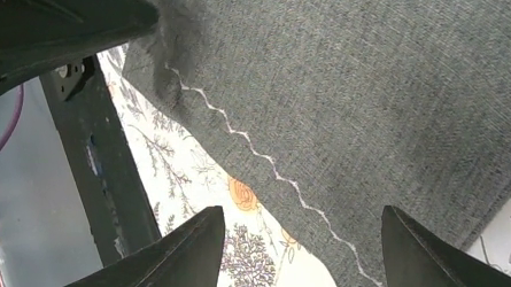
[request] How far are the pincers' tips from the grey cloth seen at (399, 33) (cm)?
[reply] 8.9
